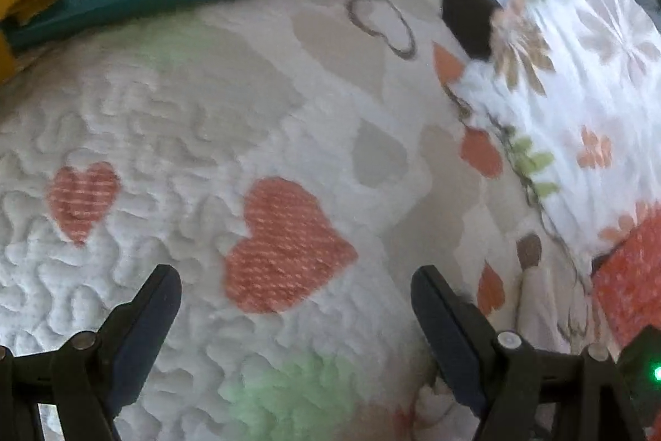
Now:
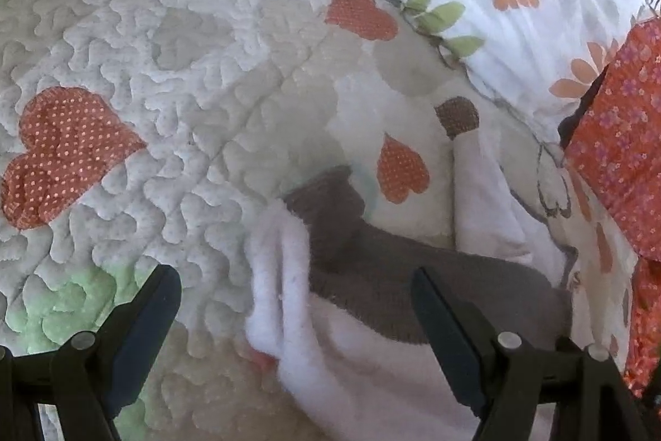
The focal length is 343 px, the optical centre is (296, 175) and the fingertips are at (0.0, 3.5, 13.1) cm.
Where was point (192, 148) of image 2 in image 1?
[382, 261]
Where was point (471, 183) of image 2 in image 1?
[533, 311]
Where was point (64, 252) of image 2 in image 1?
[290, 338]
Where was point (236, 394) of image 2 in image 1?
out of view
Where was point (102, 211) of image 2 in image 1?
[325, 308]
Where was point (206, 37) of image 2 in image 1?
[389, 157]
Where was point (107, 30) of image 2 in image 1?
[316, 129]
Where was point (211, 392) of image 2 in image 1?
out of view
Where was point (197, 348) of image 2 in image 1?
[367, 415]
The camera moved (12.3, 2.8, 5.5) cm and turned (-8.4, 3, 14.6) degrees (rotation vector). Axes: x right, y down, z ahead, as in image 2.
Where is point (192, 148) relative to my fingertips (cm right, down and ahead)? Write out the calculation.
Match in image 1: (382, 261)
Lens distortion: small
With the camera's turn undone = (382, 261) rotated by (8.4, -3, -14.6) degrees = (374, 188)
Parallax in x = 374 - 192 = 182 px
Pixels from centre = 374 - 296 = 78 px
Depth = (focal length · move right - pixels from centre · move ahead) / parallax = (343 · 12.3 - 78 · 5.5) / 182 = (4218.9 - 429) / 182 = 3789.9 / 182 = 20.8 cm
Right of the camera ≈ -6.5 cm
Down from the camera ≈ -1.6 cm
Offset = (right, down, depth) - fingertips = (-6.5, -1.6, 20.8) - (0.0, 3.5, 13.1) = (-6.5, -5.1, 7.7) cm
Between the fingers? no
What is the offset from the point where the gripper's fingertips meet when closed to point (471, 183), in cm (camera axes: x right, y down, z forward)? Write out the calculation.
Match in image 1: (533, 311)
Lens distortion: too large to triangulate
Depth ≈ 28.8 cm
Right of the camera ≈ 16.1 cm
Down from the camera ≈ 0.8 cm
Offset = (right, down, depth) - fingertips = (16.1, 0.8, 28.8) - (0.0, 3.5, 13.1) = (16.1, -2.7, 15.7) cm
Between the fingers? no
